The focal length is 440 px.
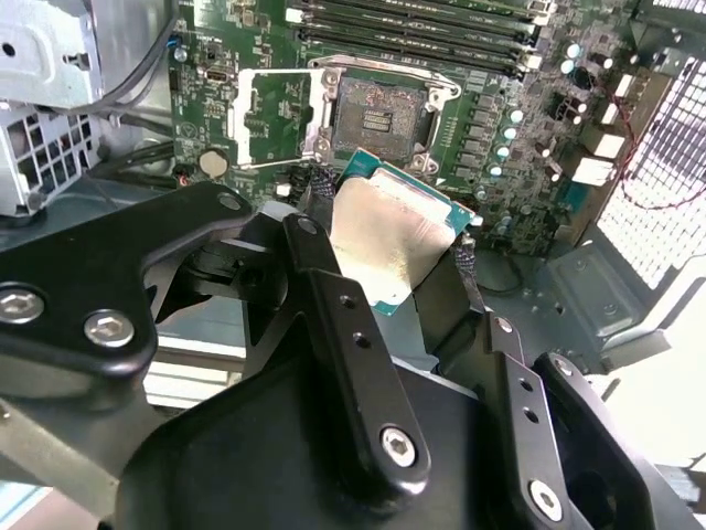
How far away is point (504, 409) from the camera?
0.272 feet

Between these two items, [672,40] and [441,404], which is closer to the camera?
[441,404]

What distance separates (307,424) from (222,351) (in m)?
0.173

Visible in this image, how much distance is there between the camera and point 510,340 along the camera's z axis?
11.4cm

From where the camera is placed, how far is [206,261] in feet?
0.326

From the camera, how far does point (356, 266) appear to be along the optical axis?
0.152 metres

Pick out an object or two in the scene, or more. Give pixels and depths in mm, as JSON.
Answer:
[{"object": "small flat silver-topped cpu", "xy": [387, 237], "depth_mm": 145}]

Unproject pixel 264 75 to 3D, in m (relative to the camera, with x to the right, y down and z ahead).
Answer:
(-0.058, -0.124, 0.289)

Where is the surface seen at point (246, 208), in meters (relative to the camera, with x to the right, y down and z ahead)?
(-0.025, -0.013, 0.104)

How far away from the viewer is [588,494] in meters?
0.090

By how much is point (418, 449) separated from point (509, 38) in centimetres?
27.8

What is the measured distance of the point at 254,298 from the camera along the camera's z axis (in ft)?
0.356

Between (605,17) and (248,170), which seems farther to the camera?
(248,170)

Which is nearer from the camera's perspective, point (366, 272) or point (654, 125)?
point (366, 272)

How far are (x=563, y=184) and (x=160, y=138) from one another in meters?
0.307

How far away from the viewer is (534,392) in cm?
9.1

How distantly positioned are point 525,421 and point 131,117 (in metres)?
0.340

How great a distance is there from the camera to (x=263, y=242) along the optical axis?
106 mm
